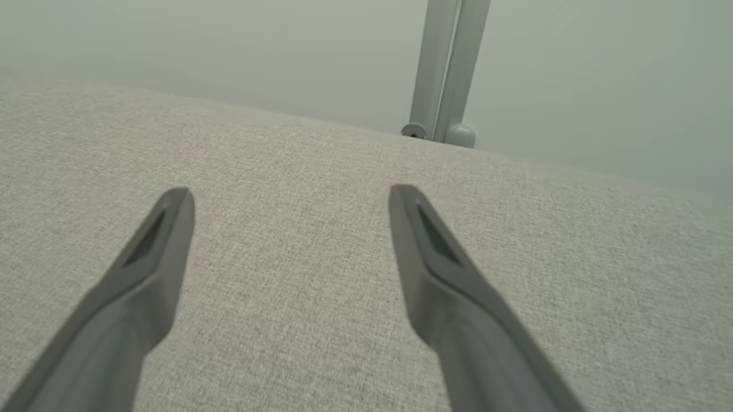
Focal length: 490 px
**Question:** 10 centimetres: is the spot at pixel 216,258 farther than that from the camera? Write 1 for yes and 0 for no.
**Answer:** 1

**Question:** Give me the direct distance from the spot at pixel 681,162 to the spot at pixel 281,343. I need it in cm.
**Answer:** Approx. 54.2 centimetres.

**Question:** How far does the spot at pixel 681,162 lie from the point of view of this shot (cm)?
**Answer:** Approx. 58.6 centimetres.

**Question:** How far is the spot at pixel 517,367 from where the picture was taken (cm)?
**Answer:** Approx. 7.4 centimetres.

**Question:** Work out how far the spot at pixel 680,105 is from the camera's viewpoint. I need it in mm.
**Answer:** Approx. 559 millimetres.

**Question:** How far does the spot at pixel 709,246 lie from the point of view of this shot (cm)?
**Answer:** Approx. 30.4 centimetres.

